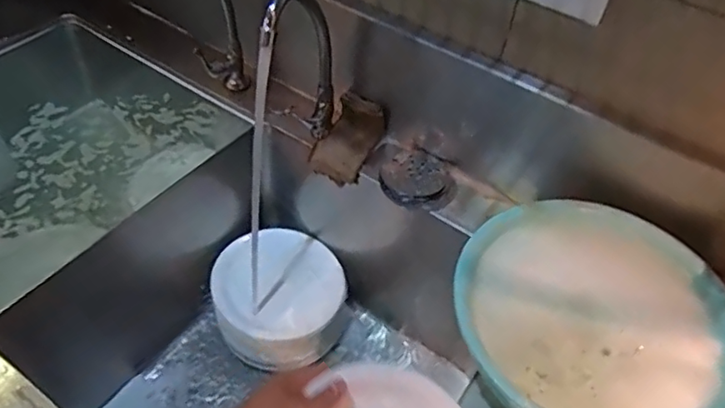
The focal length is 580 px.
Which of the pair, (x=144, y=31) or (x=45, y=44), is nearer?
(x=45, y=44)

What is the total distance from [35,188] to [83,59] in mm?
370

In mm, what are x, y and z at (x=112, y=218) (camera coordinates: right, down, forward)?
(-389, 23, 903)

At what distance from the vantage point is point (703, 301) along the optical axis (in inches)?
26.67

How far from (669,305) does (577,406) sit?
0.581 ft

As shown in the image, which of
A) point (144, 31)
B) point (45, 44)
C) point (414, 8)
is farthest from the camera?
point (144, 31)

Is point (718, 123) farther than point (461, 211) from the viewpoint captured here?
No

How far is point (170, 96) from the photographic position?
1043 mm

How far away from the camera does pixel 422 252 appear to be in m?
1.12

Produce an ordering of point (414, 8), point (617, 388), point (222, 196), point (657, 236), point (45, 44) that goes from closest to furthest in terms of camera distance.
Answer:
point (617, 388), point (657, 236), point (414, 8), point (222, 196), point (45, 44)

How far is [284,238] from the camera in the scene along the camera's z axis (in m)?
1.11

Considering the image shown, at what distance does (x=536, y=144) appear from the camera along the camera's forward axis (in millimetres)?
901

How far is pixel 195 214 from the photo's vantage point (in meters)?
0.96

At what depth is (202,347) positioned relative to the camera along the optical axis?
1.09 m

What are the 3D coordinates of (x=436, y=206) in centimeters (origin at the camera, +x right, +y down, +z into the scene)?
(11.4, 0.3, 89.7)

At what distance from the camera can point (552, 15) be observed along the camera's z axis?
72.5 centimetres

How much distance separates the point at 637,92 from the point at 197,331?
84.4 centimetres

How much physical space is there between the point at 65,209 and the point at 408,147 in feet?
1.77

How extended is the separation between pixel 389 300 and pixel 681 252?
0.56 metres

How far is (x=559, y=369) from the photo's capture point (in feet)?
2.12

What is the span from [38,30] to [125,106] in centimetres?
29.8

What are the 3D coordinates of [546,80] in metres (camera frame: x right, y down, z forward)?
(0.246, -0.165, 0.776)

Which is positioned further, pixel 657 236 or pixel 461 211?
pixel 461 211
